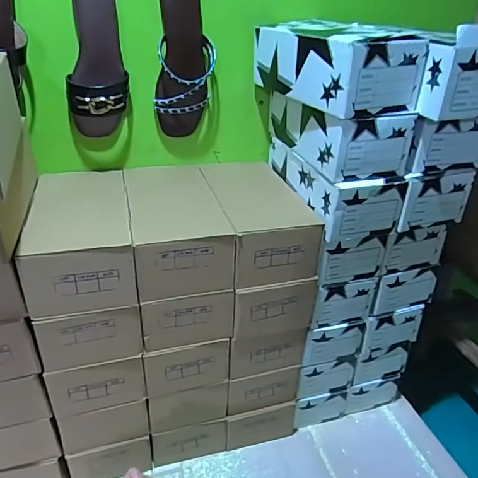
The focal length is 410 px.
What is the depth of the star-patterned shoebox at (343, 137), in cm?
67.9
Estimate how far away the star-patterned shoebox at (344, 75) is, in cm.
62.8
